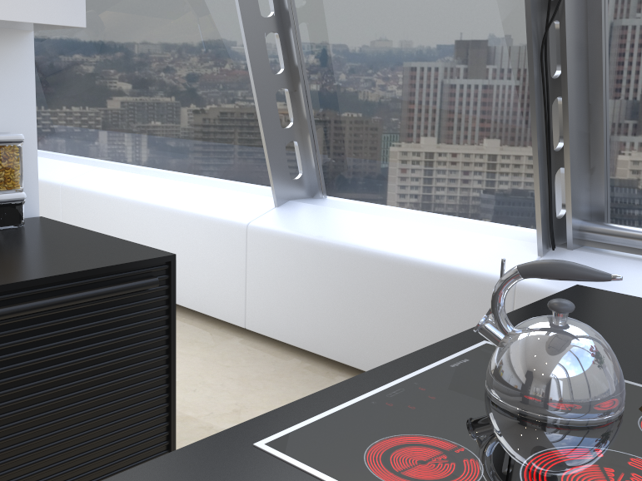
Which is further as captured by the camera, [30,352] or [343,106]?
[343,106]

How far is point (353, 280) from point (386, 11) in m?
1.26

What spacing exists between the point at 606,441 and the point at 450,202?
102 inches

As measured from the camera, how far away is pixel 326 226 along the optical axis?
3679 mm

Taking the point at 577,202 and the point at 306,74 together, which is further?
the point at 306,74

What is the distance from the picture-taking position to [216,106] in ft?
14.8

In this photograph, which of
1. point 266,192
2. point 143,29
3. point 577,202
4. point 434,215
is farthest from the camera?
point 143,29

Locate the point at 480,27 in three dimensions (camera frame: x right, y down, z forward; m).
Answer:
(0.68, -0.91, 3.13)

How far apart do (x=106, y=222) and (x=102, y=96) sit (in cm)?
108

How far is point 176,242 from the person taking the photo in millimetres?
4324

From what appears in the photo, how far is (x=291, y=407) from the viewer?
1164 mm

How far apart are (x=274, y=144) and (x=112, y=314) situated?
6.68 feet

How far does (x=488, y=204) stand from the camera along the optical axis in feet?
11.4

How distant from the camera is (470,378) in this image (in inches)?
51.4

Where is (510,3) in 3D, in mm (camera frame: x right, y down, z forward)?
(770, -966, 3006)

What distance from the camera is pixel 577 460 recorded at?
1.03m

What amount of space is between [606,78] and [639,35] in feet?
0.67

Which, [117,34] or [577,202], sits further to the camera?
[117,34]

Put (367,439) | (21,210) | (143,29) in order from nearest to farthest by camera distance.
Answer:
1. (367,439)
2. (21,210)
3. (143,29)

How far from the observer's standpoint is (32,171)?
8.67 ft

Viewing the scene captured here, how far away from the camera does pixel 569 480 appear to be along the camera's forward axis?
977mm

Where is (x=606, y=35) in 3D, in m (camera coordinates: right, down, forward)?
(1.08, -0.78, 2.81)

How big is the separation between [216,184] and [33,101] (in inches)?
81.9
